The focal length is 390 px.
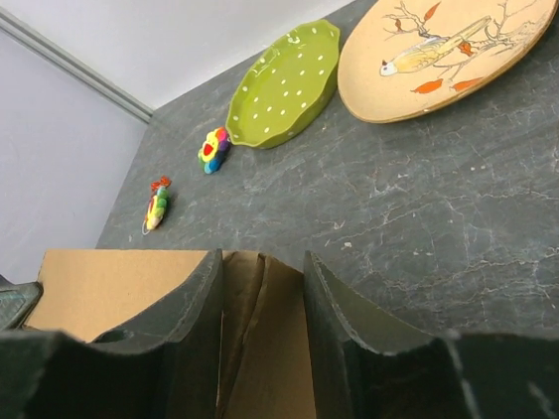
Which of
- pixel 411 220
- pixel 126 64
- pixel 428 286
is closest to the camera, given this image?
pixel 428 286

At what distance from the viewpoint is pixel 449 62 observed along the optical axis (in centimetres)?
34.2

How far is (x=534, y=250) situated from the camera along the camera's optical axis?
9.55 inches

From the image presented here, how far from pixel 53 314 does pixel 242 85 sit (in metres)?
0.42

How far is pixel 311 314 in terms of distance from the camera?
0.14 m

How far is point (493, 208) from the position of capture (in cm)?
27.1

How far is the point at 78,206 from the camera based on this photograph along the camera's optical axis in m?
0.80

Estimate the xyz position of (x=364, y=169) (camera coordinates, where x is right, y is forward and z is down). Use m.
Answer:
(0.080, 0.368, -0.038)

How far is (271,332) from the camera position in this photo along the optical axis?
5.23 inches

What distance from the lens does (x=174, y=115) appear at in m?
0.78

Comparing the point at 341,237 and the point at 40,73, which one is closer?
the point at 341,237

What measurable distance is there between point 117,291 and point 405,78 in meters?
0.31

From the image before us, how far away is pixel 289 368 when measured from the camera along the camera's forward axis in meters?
0.14

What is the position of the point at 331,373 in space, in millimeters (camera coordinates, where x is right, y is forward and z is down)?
(12, 94, 40)

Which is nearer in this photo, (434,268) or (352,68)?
(434,268)

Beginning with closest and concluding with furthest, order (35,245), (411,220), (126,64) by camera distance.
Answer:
1. (411,220)
2. (35,245)
3. (126,64)

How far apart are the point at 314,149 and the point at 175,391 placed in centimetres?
38.0

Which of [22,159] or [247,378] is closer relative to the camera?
[247,378]

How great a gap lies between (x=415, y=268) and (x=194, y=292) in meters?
0.23

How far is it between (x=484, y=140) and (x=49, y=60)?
0.84 metres

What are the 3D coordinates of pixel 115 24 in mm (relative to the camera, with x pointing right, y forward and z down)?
(-298, 693, -337)

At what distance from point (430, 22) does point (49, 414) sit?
1.427ft

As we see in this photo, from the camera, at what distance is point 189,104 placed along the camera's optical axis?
75.2 cm
